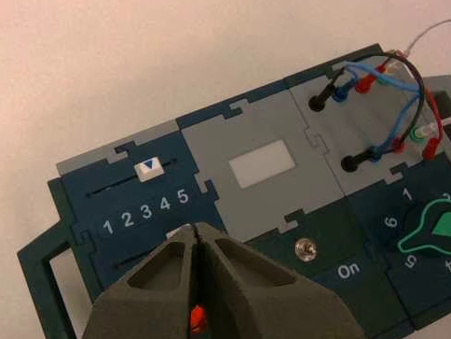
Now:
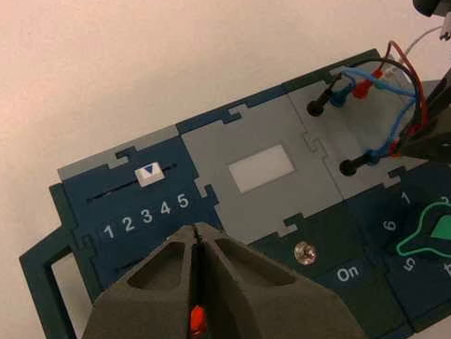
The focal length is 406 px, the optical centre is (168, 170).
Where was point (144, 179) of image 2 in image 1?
[144, 174]
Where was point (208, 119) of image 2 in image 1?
[208, 113]
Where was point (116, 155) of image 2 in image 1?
[116, 150]
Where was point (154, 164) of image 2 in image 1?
[153, 159]
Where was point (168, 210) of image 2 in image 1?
[167, 206]
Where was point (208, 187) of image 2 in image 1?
[208, 182]
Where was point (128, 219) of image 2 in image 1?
[127, 215]
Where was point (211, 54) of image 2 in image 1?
[211, 49]
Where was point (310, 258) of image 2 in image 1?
[311, 254]
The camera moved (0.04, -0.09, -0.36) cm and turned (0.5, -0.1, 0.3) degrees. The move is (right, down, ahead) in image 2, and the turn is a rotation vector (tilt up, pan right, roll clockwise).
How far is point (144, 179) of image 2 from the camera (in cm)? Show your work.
Match in image 1: (144, 174)
Lens distortion: small
Corrected for the turn = (144, 174) rotated by (-0.5, 0.1, -0.3) degrees = (145, 178)
Disparity in x = 145 - 144 = 1 px, too small to triangulate
Depth ~ 30.9 cm
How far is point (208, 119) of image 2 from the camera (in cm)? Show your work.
Match in image 1: (208, 113)
Lens distortion: small
Corrected for the turn = (208, 113) rotated by (-0.5, 0.1, -0.3) degrees = (208, 116)
Disparity in y = 116 - 119 = -3 px, too small to triangulate
Depth ~ 33.3 cm
